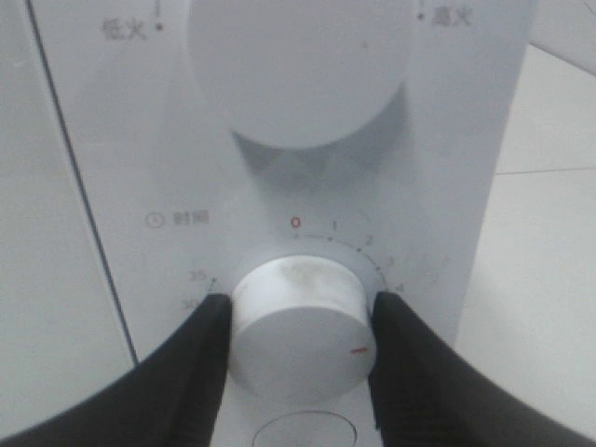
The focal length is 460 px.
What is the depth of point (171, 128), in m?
0.094
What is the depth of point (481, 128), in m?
0.101
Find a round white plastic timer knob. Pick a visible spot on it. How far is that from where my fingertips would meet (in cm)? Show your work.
Where the fingertips would meet: pixel (299, 327), depth ≈ 12.0 cm
Round white plastic timer knob: pixel (303, 344), depth ≈ 10.7 cm
Forward = object depth − fingertip depth = 10.7 − 12.0 = -1.3 cm
Right of the fingertips ≈ 0.1 cm
Down from the fingertips ≈ 0.0 cm
Total distance = √(forward² + right² + down²) = √((-1.3)² + 0.1² + 0.0²) = 1.3 cm
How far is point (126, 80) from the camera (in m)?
0.089
